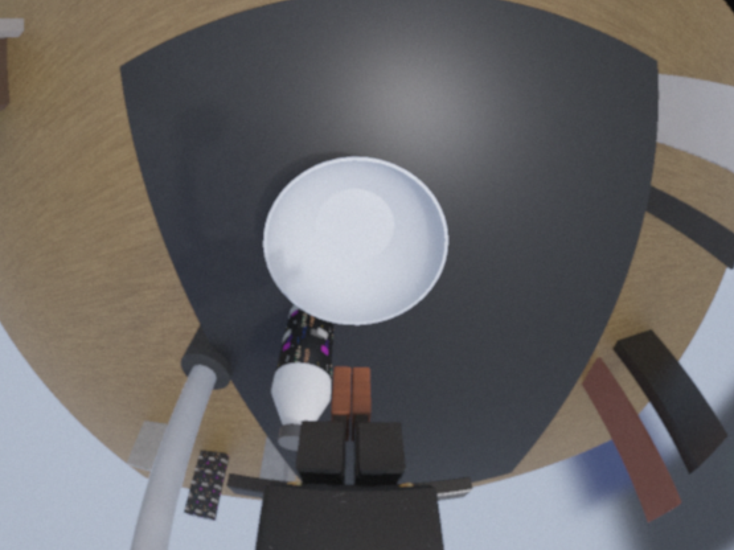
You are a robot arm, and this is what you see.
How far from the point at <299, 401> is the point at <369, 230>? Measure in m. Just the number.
0.187

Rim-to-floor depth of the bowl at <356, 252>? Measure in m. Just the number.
0.061

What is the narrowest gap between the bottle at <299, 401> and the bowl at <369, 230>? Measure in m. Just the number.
0.029

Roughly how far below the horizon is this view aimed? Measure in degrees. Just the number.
59

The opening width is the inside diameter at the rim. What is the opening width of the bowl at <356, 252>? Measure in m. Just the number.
0.160

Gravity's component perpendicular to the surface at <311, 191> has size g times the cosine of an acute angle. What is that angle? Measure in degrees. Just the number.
47

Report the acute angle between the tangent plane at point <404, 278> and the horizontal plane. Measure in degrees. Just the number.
57

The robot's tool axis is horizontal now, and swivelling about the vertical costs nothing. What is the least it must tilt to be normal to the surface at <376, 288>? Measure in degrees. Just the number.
37

